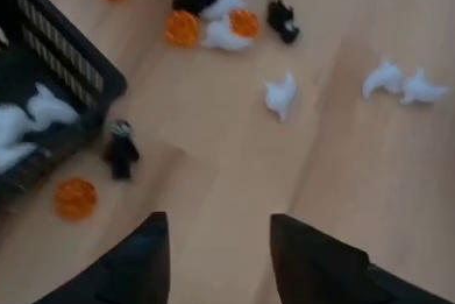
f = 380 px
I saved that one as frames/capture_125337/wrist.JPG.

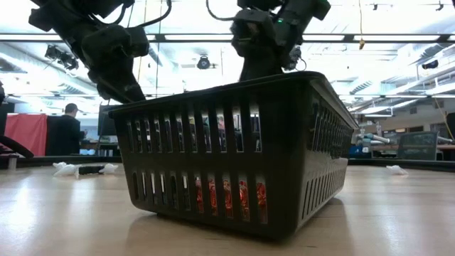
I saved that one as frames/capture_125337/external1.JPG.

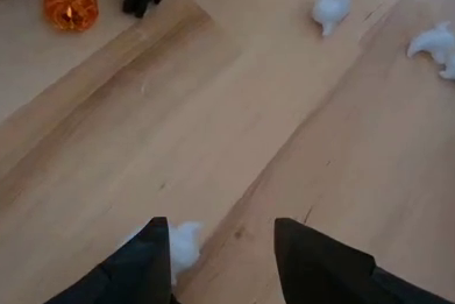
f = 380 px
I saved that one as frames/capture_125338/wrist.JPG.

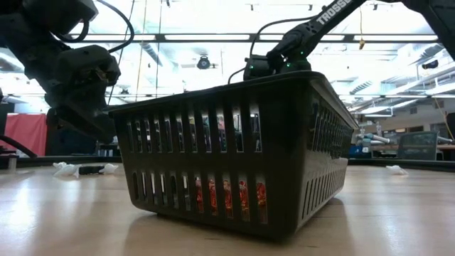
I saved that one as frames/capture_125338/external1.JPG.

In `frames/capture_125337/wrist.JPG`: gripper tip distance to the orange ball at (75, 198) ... 123mm
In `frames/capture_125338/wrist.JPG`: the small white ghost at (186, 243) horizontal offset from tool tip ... 13mm to the left
